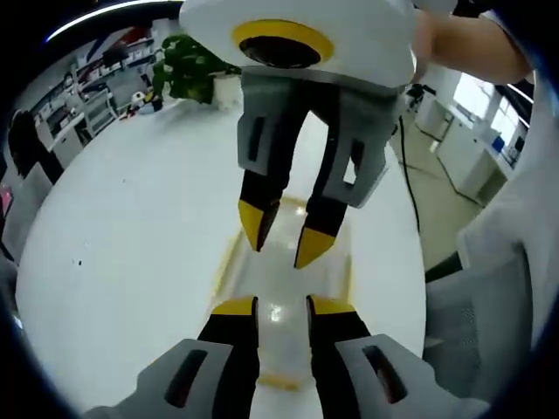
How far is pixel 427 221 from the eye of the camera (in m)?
1.318

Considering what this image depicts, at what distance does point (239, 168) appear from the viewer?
329mm

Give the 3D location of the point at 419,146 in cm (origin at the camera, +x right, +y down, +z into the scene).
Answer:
(207.2, -98.1, 215.2)

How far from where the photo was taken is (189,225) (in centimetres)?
25.0

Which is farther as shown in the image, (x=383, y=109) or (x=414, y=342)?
(x=414, y=342)

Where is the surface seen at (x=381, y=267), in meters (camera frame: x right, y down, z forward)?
(0.138, 0.081, 0.230)

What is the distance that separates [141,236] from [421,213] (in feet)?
6.138

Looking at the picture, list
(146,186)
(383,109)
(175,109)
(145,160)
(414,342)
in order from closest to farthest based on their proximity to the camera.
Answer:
(383,109), (414,342), (146,186), (145,160), (175,109)

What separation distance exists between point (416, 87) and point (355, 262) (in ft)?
13.862

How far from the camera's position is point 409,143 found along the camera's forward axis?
212.3 cm

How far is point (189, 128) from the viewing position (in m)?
0.423

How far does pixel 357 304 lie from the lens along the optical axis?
7.84 inches

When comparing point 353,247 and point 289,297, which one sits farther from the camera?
point 353,247

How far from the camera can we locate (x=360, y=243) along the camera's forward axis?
0.827ft

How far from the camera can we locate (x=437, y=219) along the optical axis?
1.338m

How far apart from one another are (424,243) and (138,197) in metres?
1.726

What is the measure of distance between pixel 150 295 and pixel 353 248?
290 millimetres
